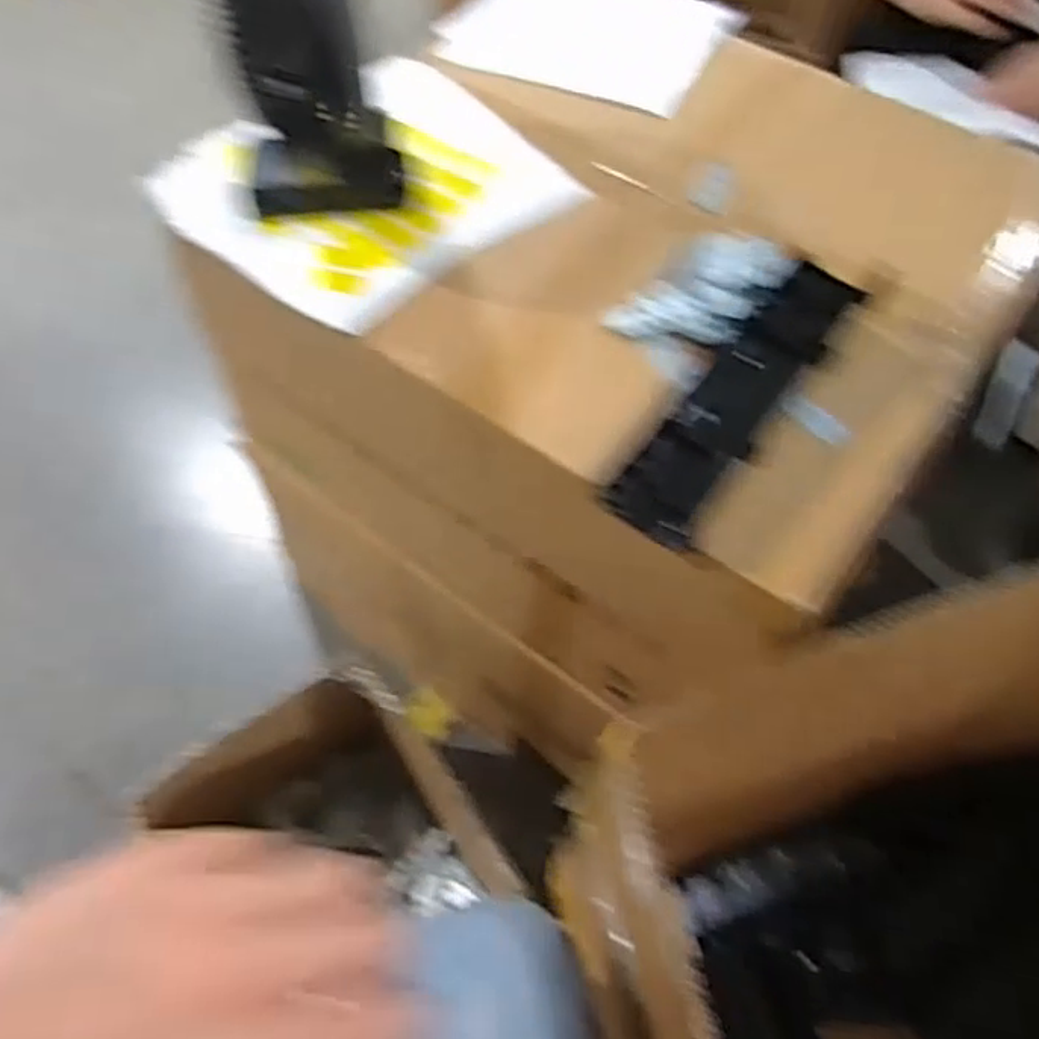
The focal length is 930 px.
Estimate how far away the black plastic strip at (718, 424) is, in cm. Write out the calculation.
Edge pixels: (822, 270), (637, 532)
Physical span ≈ 20.4 cm
Apparent span = sqrt((822 - 637)^2 + (532 - 270)^2) = 321 px
Distance from the camera = focal length * physical span / apparent span = 930 * 20.4 / 321 = 59.1 cm
